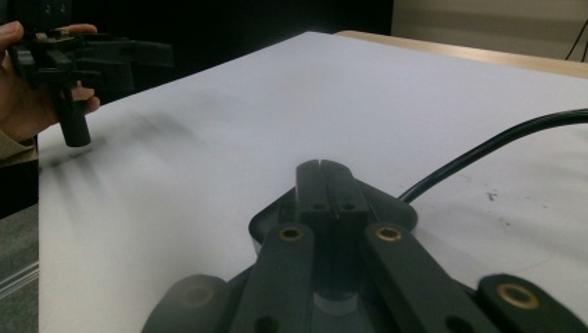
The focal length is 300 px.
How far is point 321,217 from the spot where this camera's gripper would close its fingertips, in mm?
35

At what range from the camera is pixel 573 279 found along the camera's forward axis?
0.504 ft

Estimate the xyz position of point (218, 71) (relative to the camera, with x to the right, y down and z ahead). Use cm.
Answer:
(-12.3, -15.6, 49.5)

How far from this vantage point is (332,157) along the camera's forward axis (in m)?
0.266

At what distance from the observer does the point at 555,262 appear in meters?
0.161

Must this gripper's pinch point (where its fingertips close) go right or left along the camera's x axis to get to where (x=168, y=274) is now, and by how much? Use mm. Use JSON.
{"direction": "left", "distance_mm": 90}

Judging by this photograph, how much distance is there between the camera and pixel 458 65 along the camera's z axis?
37.0 cm

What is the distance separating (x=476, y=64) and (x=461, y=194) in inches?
9.47

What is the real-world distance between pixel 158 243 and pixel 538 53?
1463 mm

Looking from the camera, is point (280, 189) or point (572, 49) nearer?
point (280, 189)

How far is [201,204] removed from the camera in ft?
0.798

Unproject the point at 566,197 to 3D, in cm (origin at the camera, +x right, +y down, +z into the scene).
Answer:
(17.6, 2.0, 19.2)

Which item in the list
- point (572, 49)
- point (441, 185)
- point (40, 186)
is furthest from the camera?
point (572, 49)

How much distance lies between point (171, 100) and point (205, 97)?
5.5cm

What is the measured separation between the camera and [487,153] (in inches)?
6.61

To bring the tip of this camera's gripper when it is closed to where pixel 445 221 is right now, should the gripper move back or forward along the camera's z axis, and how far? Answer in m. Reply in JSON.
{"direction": "forward", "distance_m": 0.081}

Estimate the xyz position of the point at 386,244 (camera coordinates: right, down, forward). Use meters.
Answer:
(0.020, 0.017, 0.066)

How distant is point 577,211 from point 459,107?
5.56 inches

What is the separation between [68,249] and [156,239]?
0.070 meters

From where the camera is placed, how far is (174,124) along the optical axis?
36.5 centimetres

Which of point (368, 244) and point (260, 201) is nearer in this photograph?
point (368, 244)

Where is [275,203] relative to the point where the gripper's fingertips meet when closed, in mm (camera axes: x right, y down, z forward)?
(-18, 11, 32)

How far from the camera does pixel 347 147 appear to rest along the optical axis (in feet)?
0.898

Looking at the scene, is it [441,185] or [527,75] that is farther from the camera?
[527,75]

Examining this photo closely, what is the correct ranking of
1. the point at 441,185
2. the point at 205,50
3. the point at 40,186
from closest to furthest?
the point at 441,185 → the point at 40,186 → the point at 205,50

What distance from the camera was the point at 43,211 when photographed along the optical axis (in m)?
0.268

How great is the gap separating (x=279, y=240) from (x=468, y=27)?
152.9 cm
